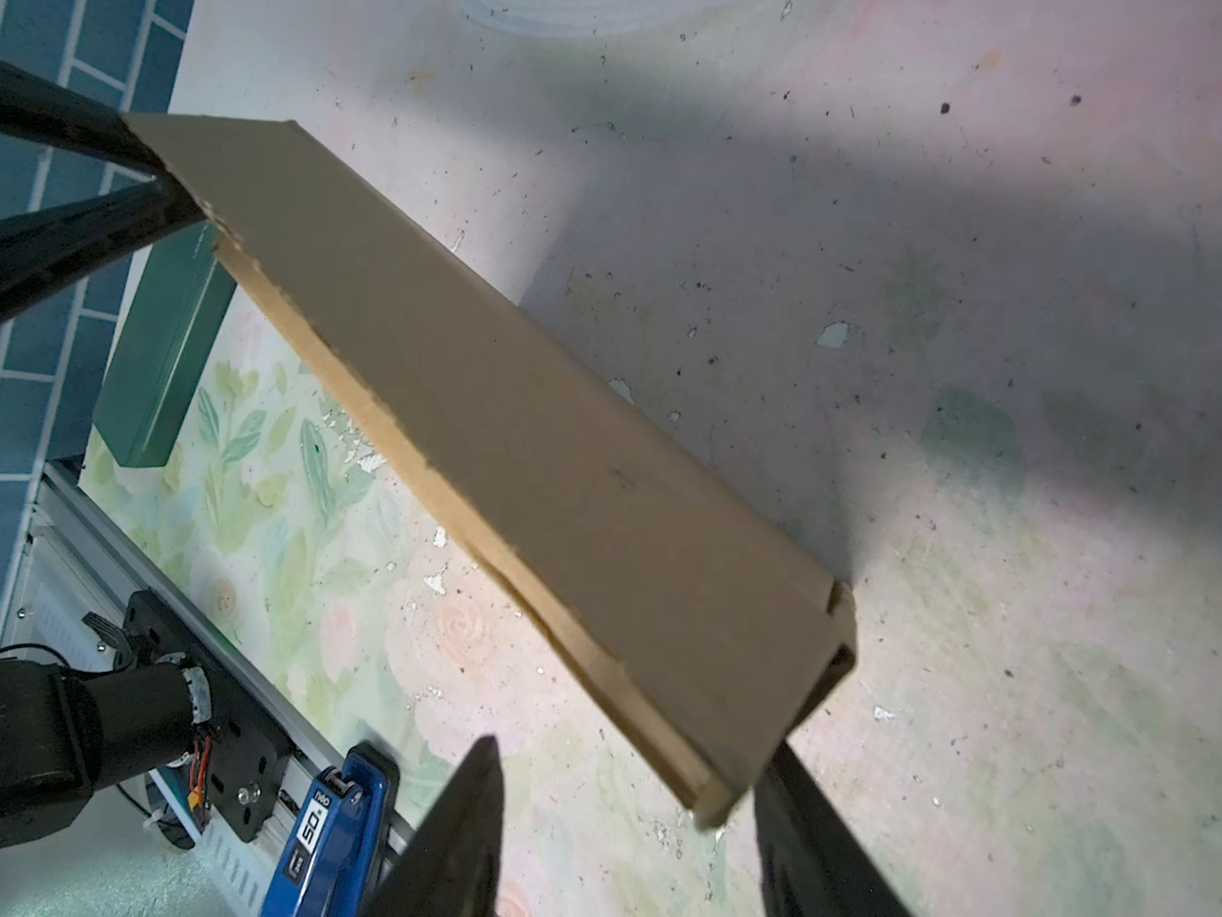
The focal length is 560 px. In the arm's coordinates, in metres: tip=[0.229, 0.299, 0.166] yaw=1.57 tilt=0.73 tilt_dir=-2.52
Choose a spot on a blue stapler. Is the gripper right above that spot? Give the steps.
Blue stapler: pixel (327, 835)
Spot straight below the gripper: (787, 610)
Gap right in the picture ≈ -0.230 m
Gap up in the picture ≈ -0.118 m
Picture right, in the arm's axes = (cos(yaw), sin(yaw)) = (cos(1.57), sin(1.57)) = (0.001, 1.000)
Picture up, in the arm's axes = (-sin(yaw), cos(yaw)) = (-1.000, 0.001)
Move = gap right × picture right + gap up × picture up = -0.230 × (0.001, 1.000) + (-0.118) × (-1.000, 0.001) = (0.118, -0.230) m
New position = tip + move = (0.229, 0.299) + (0.118, -0.230) = (0.347, 0.069) m
Length of the move = √(0.118² + (-0.230)²) = 0.259 m
Lined up (within 0.02 m)? 0.259 ≥ 0.02, so no
